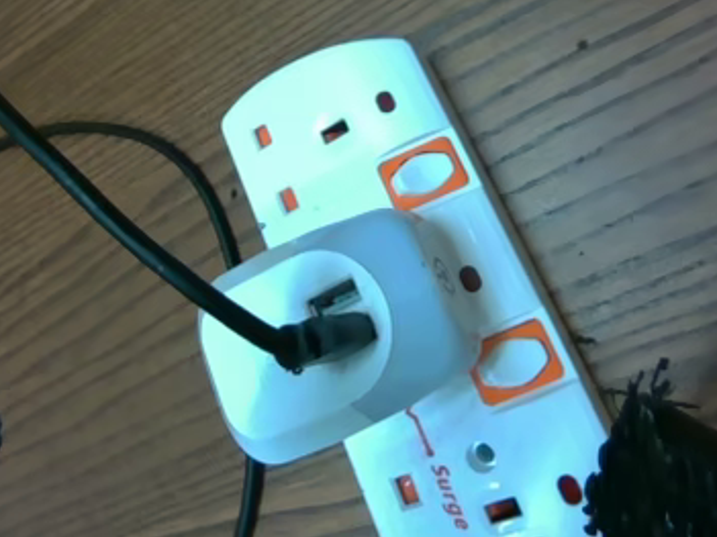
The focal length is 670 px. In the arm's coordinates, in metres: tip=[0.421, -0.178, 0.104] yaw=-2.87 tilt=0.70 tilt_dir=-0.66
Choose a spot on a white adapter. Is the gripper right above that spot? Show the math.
White adapter: pixel (415, 337)
Going straight down, the gripper lands at: (414, 369)
Offset right in the picture ≈ 0.000 m
Offset up in the picture ≈ 0.007 m
Picture right, in the arm's axes = (cos(yaw), sin(yaw)) = (cos(-2.87), sin(-2.87)) = (-0.963, -0.268)
Picture up, in the arm's axes = (-sin(yaw), cos(yaw)) = (0.268, -0.963)
Move = offset right × picture right + offset up × picture up = 0.000 × (-0.963, -0.268) + 0.007 × (0.268, -0.963) = (0.002, -0.007) m
Target = tip + move = (0.421, -0.178) + (0.002, -0.007) = (0.423, -0.185) m
Length of the move = √(0.002² + (-0.007)²) = 0.007 m
Lined up (within 0.02 m)? 0.007 < 0.02, so yes
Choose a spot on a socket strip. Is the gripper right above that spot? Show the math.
Socket strip: pixel (305, 107)
Going straight down, the gripper lands at: (414, 369)
Offset right in the picture ≈ -0.043 m
Offset up in the picture ≈ 0.069 m
Picture right, in the arm's axes = (cos(yaw), sin(yaw)) = (cos(-2.87), sin(-2.87)) = (-0.963, -0.268)
Picture up, in the arm's axes = (-sin(yaw), cos(yaw)) = (0.268, -0.963)
Move = offset right × picture right + offset up × picture up = -0.043 × (-0.963, -0.268) + 0.069 × (0.268, -0.963) = (0.060, -0.055) m
Target = tip + move = (0.421, -0.178) + (0.060, -0.055) = (0.481, -0.233) m
Length of the move = √(0.060² + (-0.055)²) = 0.081 m
Lined up (within 0.02 m)? 0.081 ≥ 0.02, so no
